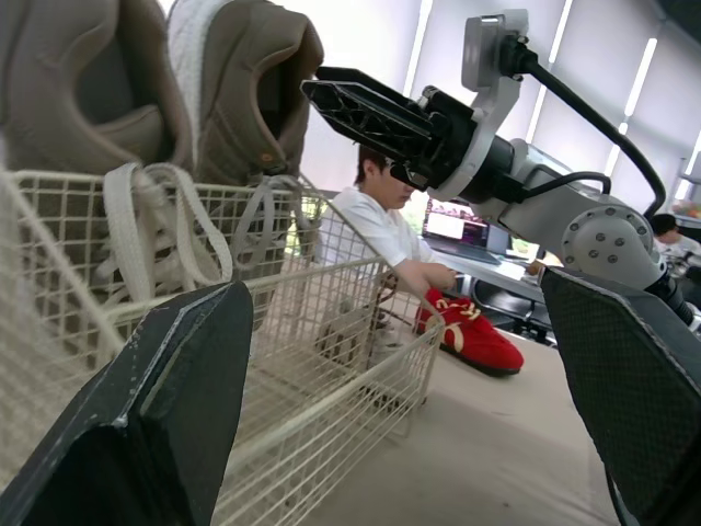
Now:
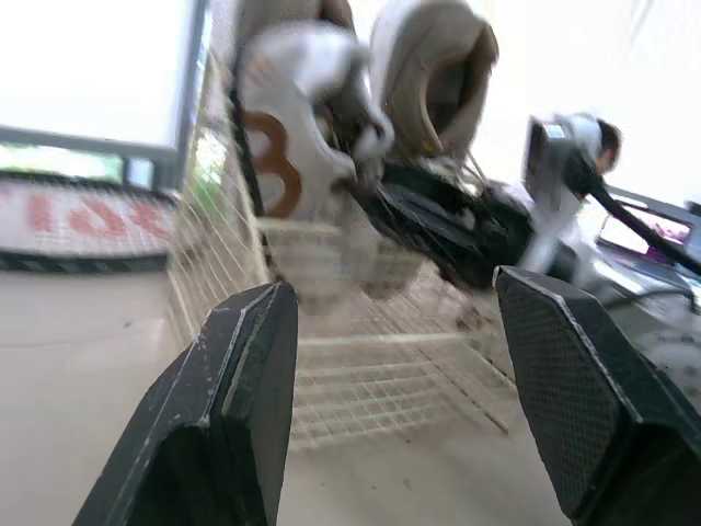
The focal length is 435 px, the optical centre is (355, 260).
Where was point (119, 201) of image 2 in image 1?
out of view
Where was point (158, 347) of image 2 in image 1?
out of view
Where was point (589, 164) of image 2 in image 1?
moved
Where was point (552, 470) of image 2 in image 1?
on the gripper
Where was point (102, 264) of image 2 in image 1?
out of view
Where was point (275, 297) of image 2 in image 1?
on the gripper
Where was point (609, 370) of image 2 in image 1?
on the gripper
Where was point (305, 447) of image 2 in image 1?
out of view
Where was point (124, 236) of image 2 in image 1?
out of view
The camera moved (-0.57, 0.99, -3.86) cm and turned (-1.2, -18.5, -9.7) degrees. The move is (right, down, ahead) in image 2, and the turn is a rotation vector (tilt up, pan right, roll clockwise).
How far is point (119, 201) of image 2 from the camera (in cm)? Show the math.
Same point in image 1: out of view, so can't triangulate
Estimated depth: about 53.6 cm
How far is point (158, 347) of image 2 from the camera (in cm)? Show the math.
Same point in image 1: out of view, so can't triangulate
Estimated depth: about 31.7 cm
